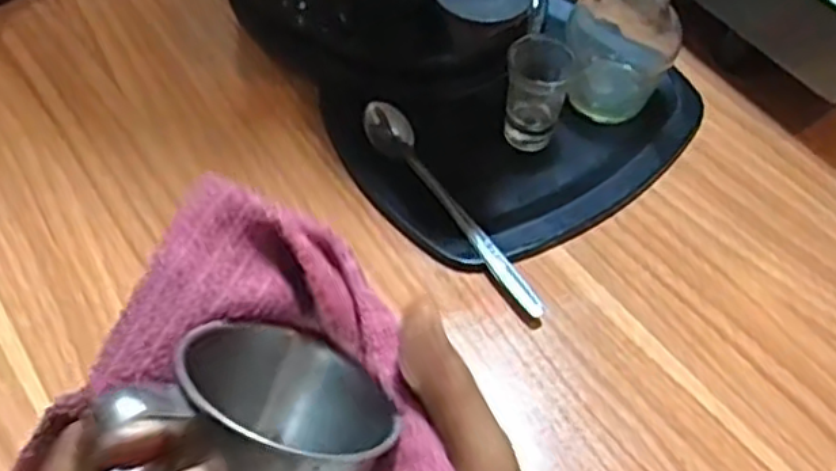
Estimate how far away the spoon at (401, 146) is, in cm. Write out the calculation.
Edge pixels: (366, 103), (545, 318)
Physical span parallel to the image plane ≈ 17.6 cm
Apparent span = √((545 − 366)² + (318 − 103)²) = 280 px
Focal length ≈ 830 px
Distance = focal length × physical span ÷ apparent span = 830 × 17.6 ÷ 280 = 52.2 cm
